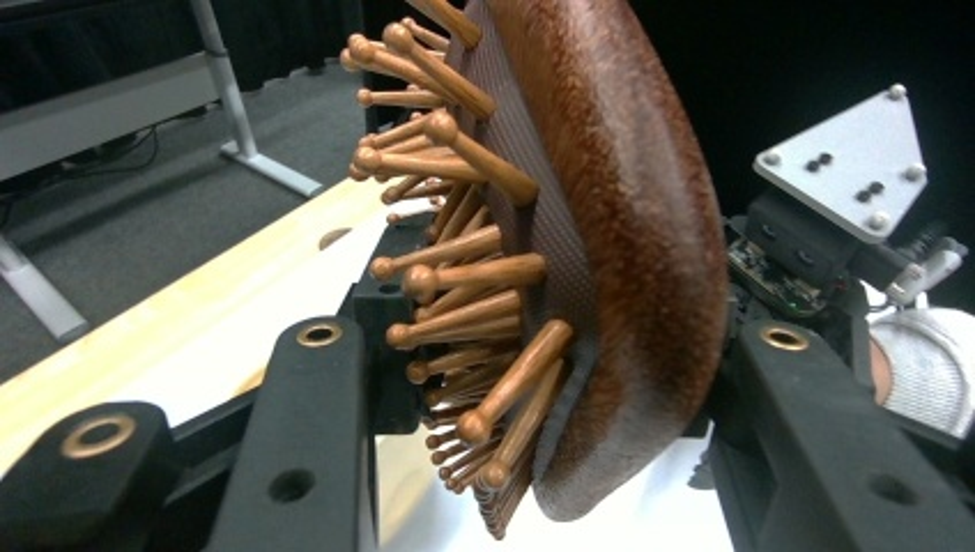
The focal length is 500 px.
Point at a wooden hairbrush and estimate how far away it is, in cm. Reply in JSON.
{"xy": [566, 281], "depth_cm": 7.0}
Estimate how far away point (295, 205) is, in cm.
163.2
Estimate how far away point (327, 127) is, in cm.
199.8
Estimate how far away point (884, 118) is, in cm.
22.5
